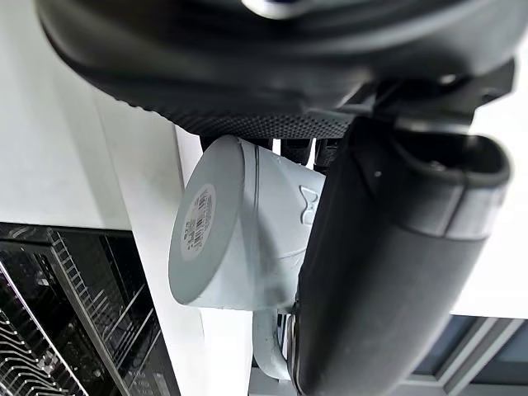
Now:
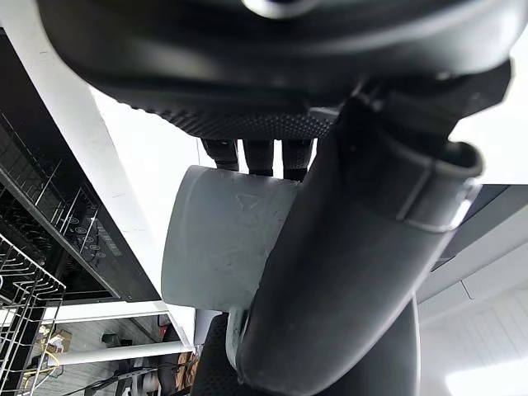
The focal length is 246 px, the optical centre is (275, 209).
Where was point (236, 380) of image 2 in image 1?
out of view
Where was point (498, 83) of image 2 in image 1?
on the gripper
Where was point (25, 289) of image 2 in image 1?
out of view
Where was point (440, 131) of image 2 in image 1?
on the gripper
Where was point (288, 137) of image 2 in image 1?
on the gripper
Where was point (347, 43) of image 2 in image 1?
on the gripper
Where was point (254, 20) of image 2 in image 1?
on the gripper
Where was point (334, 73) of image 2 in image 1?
on the gripper
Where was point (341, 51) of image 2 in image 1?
on the gripper
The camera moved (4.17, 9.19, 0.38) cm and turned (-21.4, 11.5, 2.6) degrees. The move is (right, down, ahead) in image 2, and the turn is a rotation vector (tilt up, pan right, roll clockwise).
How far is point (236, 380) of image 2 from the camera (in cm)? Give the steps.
Same point in image 1: out of view, so can't triangulate
Depth by eye ≈ 8.1 cm
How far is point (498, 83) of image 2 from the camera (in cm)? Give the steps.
Same point in image 1: it moves with the camera, so can't triangulate
Depth by eye ≈ 4.6 cm
